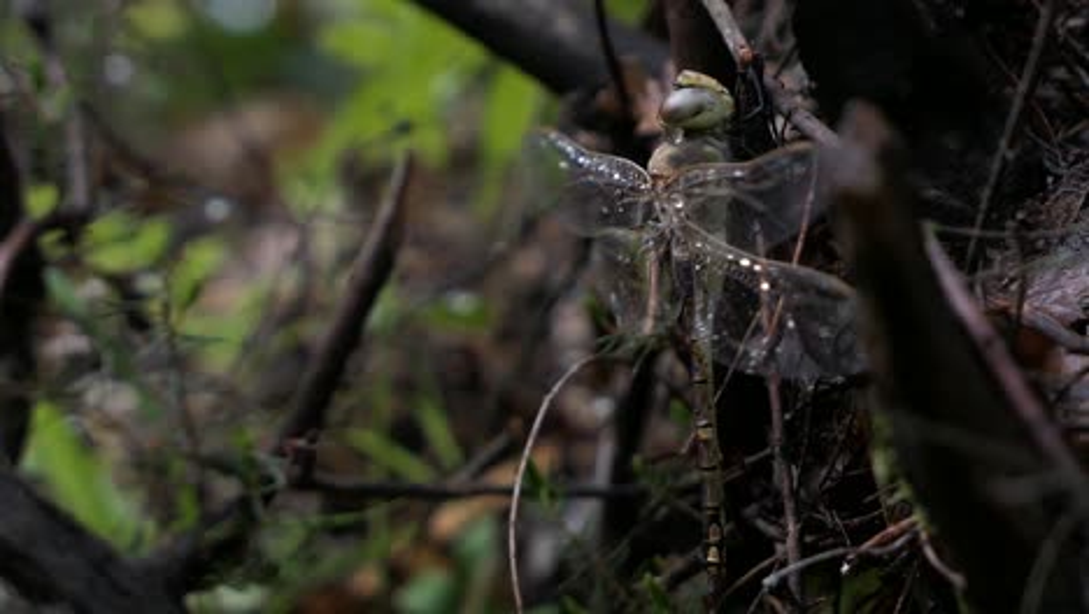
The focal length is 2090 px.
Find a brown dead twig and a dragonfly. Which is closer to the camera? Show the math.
Brown dead twig: pixel (308, 401), depth ≈ 33.2 cm
Dragonfly: pixel (708, 259), depth ≈ 27.5 cm
Compare the depths: 27.5 < 33.2
Closer: dragonfly
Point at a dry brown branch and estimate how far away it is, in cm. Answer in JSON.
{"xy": [352, 310], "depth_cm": 33.4}
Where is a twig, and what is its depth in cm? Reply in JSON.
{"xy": [457, 489], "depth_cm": 32.6}
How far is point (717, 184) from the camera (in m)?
0.268
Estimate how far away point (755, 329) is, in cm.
26.9
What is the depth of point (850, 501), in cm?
26.8
